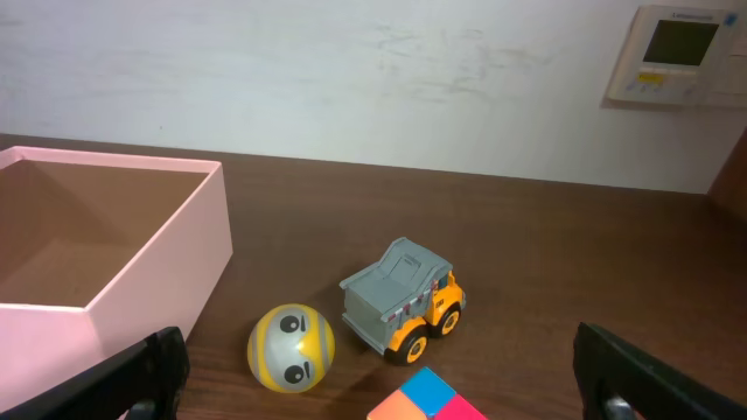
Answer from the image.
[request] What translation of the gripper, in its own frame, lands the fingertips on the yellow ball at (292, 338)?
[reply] 4.9 centimeters to the left, 10.2 centimeters down, 11.0 centimeters forward
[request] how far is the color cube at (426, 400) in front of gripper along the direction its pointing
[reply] 7.7 centimeters
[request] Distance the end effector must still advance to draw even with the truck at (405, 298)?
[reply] 14.2 centimeters
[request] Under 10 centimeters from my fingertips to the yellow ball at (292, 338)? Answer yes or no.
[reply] No
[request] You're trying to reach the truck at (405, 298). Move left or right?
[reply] Right
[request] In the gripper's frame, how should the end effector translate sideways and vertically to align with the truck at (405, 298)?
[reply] 2.4 centimeters to the right, 9.4 centimeters down
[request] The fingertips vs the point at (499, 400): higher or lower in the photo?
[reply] Higher
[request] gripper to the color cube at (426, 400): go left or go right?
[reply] Right
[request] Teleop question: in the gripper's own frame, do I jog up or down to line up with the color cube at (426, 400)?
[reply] Down
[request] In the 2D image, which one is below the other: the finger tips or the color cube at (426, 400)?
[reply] The color cube at (426, 400)
